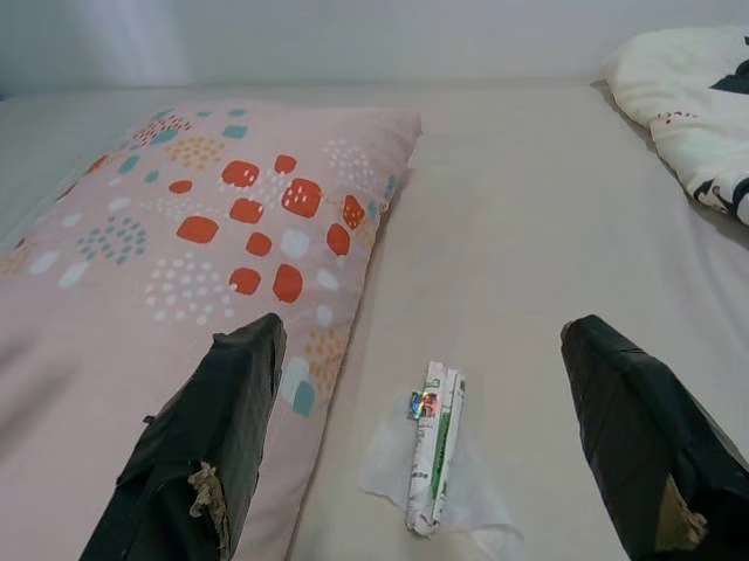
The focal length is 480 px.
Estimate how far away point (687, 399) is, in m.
0.072
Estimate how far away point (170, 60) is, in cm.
91.1
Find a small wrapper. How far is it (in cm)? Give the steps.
Pixel: (433, 447)
Opposite edges: (413, 531), (443, 365)
Size in the image = √((443 − 413)² + (531 − 365)²) = 169 px
Physical size ≈ 14.4 cm
Distance from the camera = focal length × physical size ÷ size in the image = 480 × 14.4 ÷ 169 = 40.9 cm
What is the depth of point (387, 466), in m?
0.378
